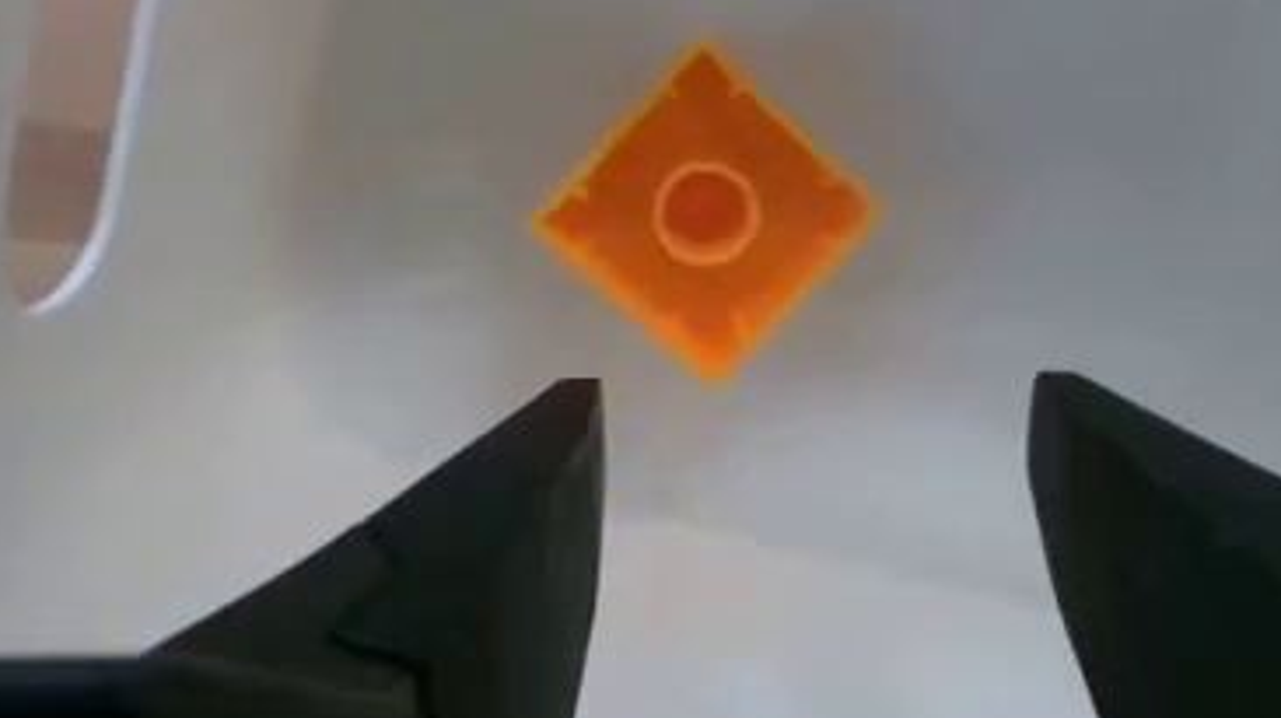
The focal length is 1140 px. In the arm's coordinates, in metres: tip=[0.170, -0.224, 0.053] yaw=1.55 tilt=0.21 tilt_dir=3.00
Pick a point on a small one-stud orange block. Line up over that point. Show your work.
Small one-stud orange block: at (701, 222)
Spot straight below the gripper: (792, 316)
Error right in the picture ≈ -0.012 m
Error up in the picture ≈ 0.013 m
Picture right, in the arm's axes = (cos(yaw), sin(yaw)) = (cos(1.55), sin(1.55)) = (0.021, 1.000)
Picture up, in the arm's axes = (-sin(yaw), cos(yaw)) = (-1.000, 0.021)
Move = error right · picture right + error up · picture up = -0.012 · (0.021, 1.000) + 0.013 · (-1.000, 0.021) = (-0.013, -0.012) m
Goal = tip + move = (0.170, -0.224) + (-0.013, -0.012) = (0.157, -0.236) m
Distance to move = √((-0.013)² + (-0.012)²) = 0.018 m
Lined up before moving (within 0.02 m)? 0.018 < 0.02, so yes
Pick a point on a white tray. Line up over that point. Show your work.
White tray: at (1261, 12)
Spot straight below the gripper: (792, 316)
Error right in the picture ≈ 0.072 m
Error up in the picture ≈ 0.040 m
Picture right, in the arm's axes = (cos(yaw), sin(yaw)) = (cos(1.55), sin(1.55)) = (0.021, 1.000)
Picture up, in the arm's axes = (-sin(yaw), cos(yaw)) = (-1.000, 0.021)
Move = error right · picture right + error up · picture up = 0.072 · (0.021, 1.000) + 0.040 · (-1.000, 0.021) = (-0.038, 0.073) m
Goal = tip + move = (0.170, -0.224) + (-0.038, 0.073) = (0.132, -0.151) m
Distance to move = √((-0.038)² + 0.073²) = 0.082 m
Lined up before moving (within 0.02 m)? 0.082 ≥ 0.02, so no
